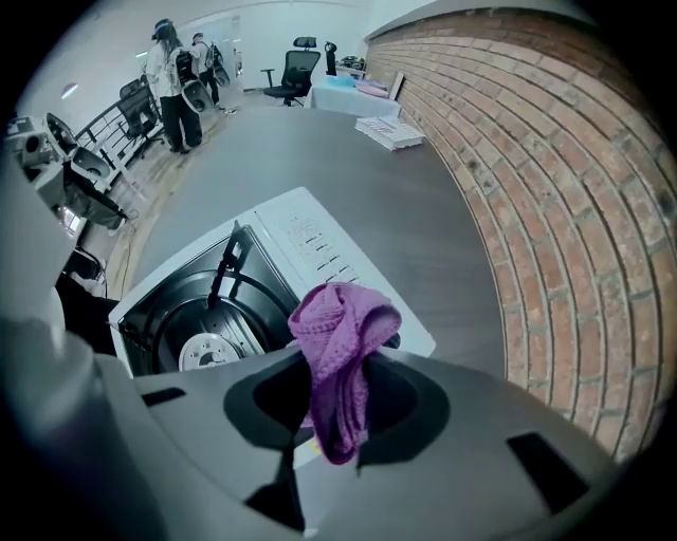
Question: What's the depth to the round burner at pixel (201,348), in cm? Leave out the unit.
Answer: 11

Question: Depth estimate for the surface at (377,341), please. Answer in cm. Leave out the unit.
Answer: 9

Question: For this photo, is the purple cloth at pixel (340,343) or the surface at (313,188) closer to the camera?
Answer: purple cloth at pixel (340,343)

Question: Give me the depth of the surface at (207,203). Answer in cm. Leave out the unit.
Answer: 26

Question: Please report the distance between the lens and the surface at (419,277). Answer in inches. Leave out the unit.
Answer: 11

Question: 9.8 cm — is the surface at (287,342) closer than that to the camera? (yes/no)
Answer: No

